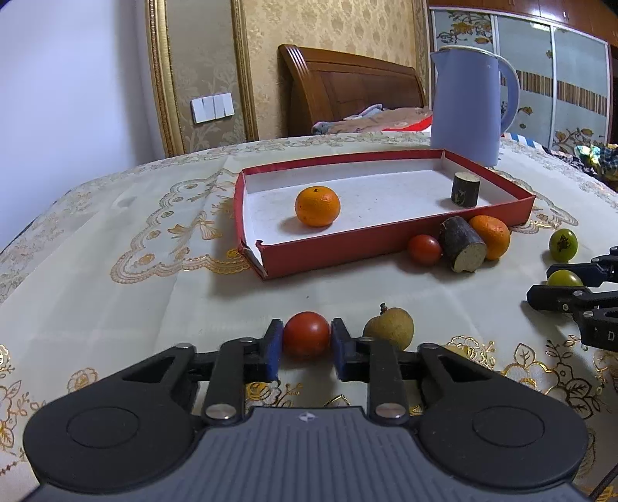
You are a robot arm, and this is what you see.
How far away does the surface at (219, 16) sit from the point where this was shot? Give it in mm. Measured from the camera, the surface at (219, 16) is 757mm away.
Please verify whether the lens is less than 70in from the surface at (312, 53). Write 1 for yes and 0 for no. 1
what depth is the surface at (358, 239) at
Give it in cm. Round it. Seen from the camera, the surface at (358, 239) lies at a depth of 21cm.
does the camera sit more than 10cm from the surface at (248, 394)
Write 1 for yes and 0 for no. 1
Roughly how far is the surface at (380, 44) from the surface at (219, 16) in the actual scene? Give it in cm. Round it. The direct distance between the surface at (380, 44) and the surface at (219, 16) works out to 147cm.
